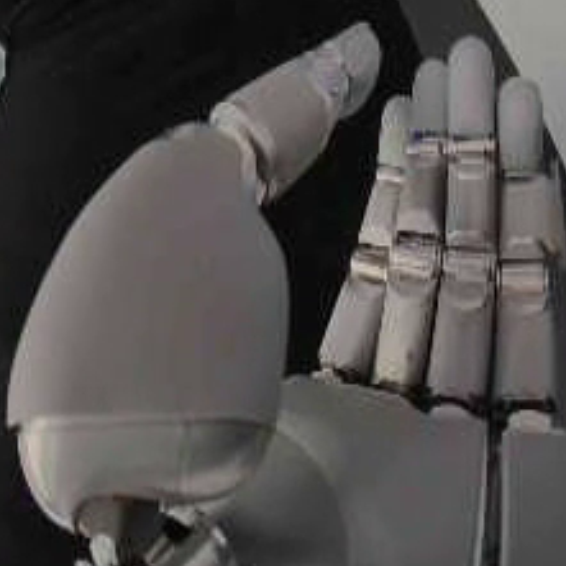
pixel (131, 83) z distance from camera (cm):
108.6
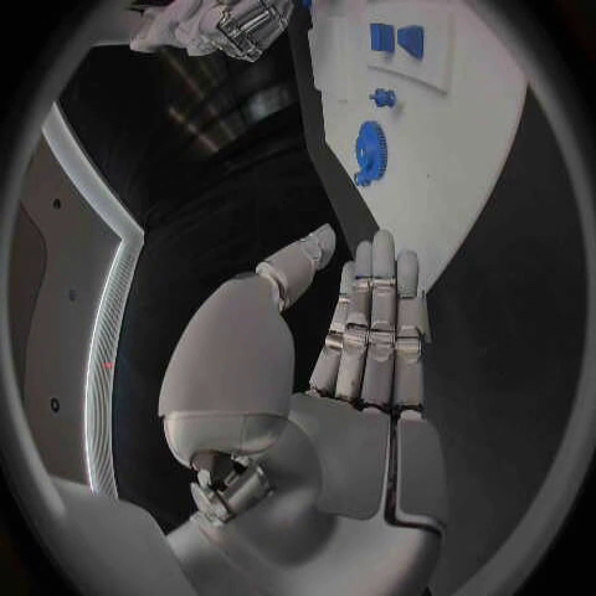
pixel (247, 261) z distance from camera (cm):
96.6
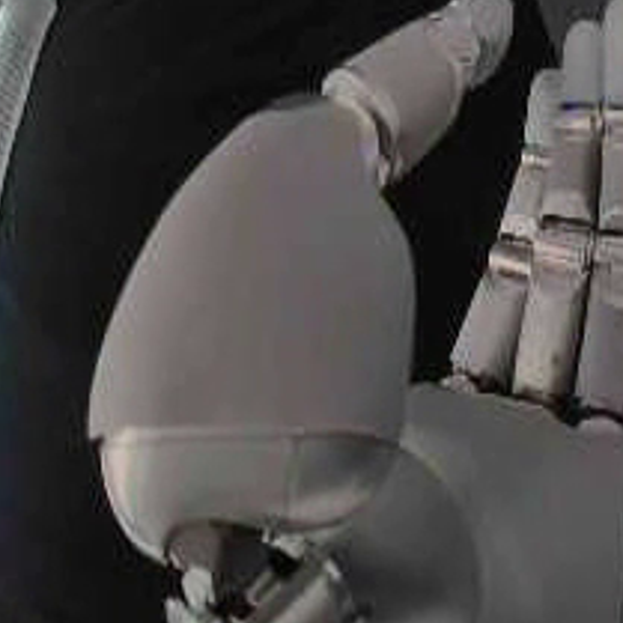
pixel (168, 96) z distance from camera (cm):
110.5
